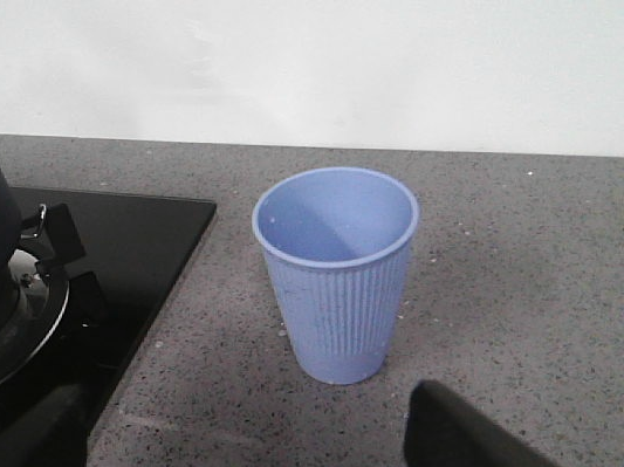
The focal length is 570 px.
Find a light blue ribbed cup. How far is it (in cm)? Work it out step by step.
Pixel: (334, 228)
Edge pixels: (319, 168), (383, 360)
Apparent size = sqrt((383 - 319)^2 + (360 - 168)^2) = 202 px
Real size: about 11.6 cm
Distance = focal length * real size / apparent size = 570 * 11.6 / 202 = 32.7 cm
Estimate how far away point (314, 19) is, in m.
0.462
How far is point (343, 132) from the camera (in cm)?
52.5
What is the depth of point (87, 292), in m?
0.420
